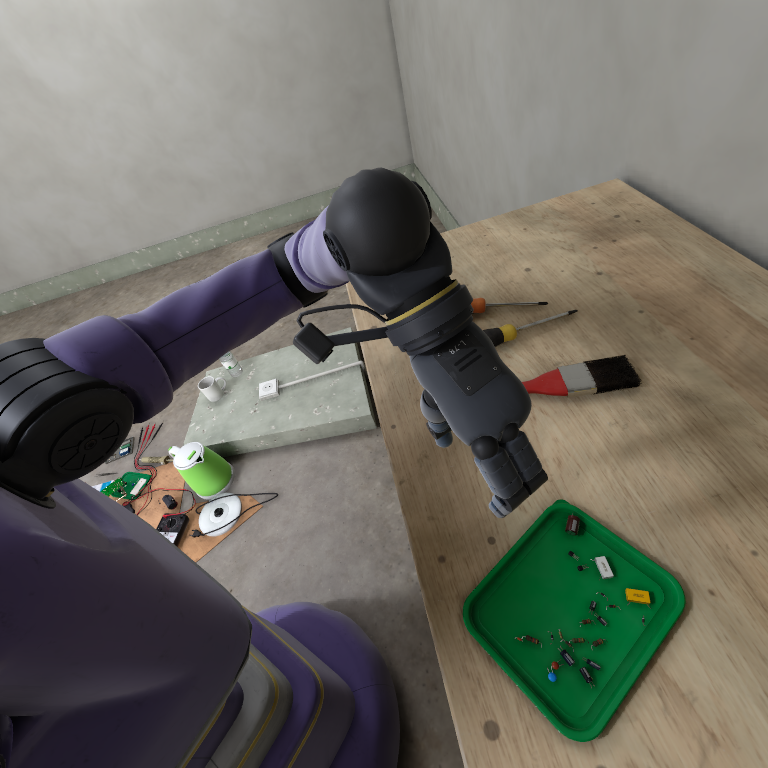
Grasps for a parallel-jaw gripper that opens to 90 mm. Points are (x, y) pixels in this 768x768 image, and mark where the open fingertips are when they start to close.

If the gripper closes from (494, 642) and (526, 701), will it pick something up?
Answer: No

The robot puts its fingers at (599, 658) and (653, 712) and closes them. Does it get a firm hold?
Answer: Yes

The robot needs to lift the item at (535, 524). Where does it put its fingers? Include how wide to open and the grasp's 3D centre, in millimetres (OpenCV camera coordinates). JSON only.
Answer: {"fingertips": [[621, 650], [655, 681]], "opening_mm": 30, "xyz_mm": [226, 251, 366]}

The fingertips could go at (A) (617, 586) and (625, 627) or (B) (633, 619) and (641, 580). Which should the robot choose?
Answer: B

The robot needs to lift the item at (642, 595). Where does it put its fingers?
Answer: [[634, 576], [638, 623]]

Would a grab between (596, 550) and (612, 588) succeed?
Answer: Yes

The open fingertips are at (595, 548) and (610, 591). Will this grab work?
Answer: Yes

